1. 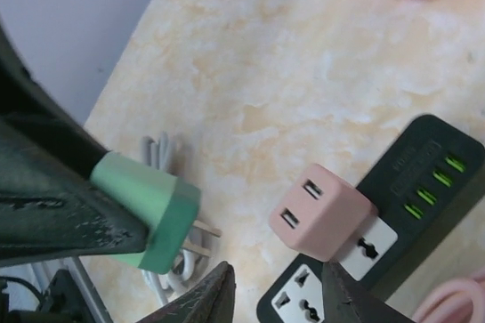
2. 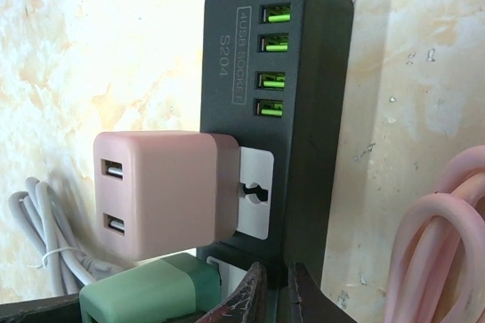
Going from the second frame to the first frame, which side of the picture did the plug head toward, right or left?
Right
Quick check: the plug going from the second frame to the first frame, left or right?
Right
